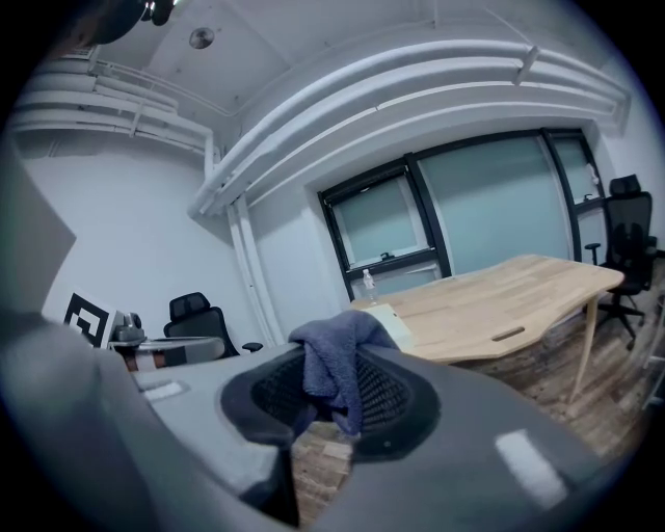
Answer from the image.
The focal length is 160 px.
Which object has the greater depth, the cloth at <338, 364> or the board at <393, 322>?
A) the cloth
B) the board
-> B)
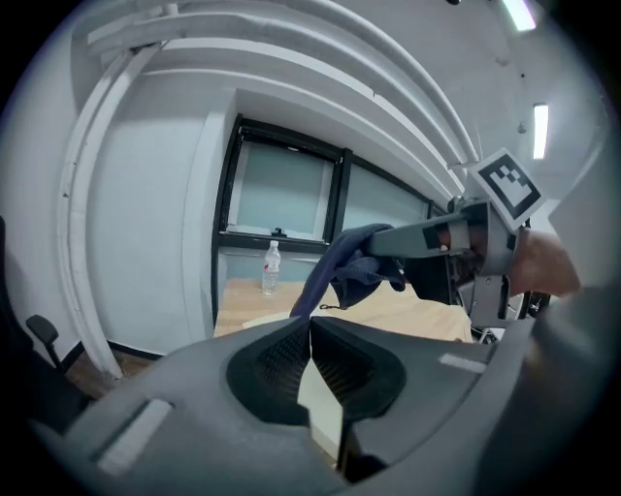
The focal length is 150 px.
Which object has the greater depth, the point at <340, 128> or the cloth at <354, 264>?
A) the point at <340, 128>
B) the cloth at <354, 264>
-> A)
